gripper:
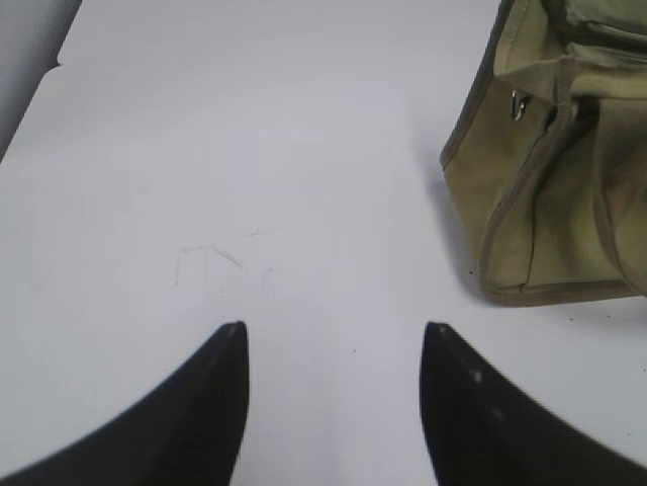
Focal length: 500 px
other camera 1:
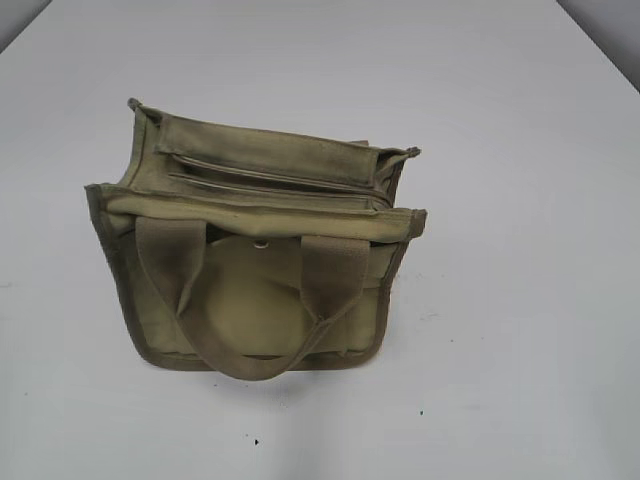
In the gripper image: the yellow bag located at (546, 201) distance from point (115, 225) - 356 mm
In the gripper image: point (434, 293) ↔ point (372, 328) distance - 57 mm
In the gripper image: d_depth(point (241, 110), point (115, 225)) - 95 mm
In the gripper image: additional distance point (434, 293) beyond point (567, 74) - 133 mm
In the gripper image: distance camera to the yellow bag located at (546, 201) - 323 mm
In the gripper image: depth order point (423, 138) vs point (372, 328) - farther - point (423, 138)
